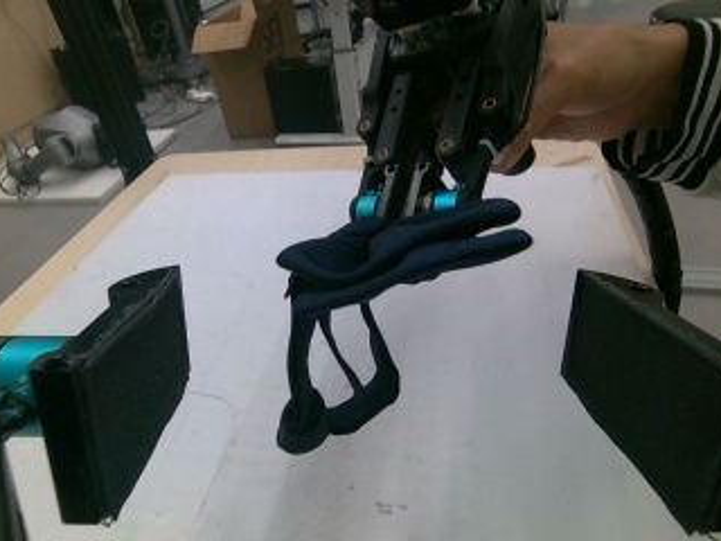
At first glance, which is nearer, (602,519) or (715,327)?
(602,519)

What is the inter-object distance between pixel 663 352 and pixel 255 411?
274 mm

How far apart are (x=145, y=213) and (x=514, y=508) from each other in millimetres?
472

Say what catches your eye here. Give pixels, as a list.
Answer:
- dark navy strapped cloth [390, 255]

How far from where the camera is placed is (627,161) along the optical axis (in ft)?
0.902

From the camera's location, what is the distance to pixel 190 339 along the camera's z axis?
372 mm

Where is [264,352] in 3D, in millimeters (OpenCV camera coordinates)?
(-71, 60, 355)

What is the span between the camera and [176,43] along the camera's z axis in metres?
3.263

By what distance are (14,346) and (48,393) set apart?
20 millimetres

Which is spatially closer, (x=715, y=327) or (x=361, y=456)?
(x=361, y=456)

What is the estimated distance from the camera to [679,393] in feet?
0.240

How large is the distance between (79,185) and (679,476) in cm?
241.9

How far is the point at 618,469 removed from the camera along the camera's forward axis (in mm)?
264

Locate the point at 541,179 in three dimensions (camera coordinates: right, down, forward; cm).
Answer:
(18.1, -9.2, 50.5)

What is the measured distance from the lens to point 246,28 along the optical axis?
1.999 meters

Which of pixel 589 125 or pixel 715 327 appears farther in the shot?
pixel 715 327

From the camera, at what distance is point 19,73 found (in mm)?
2619

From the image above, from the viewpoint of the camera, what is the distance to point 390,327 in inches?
14.22
